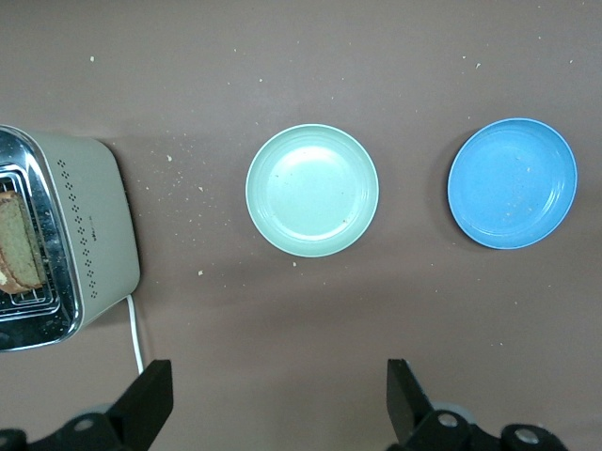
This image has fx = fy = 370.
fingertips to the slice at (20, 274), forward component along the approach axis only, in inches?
~8.1in.
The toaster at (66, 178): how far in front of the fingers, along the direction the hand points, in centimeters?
~25.6cm.
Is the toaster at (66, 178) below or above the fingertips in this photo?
Above.
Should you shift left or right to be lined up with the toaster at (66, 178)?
Left.
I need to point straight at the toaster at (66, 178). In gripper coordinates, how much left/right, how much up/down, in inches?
Left 10.3in, then up 3.9in.
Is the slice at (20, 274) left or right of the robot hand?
Left.
